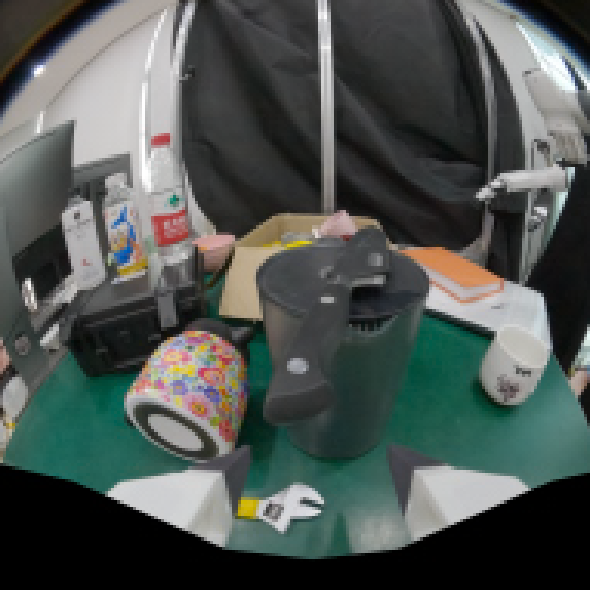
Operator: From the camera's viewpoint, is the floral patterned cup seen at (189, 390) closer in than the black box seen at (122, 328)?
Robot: Yes.
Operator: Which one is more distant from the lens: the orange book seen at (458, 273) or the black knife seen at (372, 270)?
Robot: The orange book.
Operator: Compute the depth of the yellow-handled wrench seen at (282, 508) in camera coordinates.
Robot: Roughly 18.6 centimetres.
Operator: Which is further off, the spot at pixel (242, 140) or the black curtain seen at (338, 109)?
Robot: The spot at pixel (242, 140).
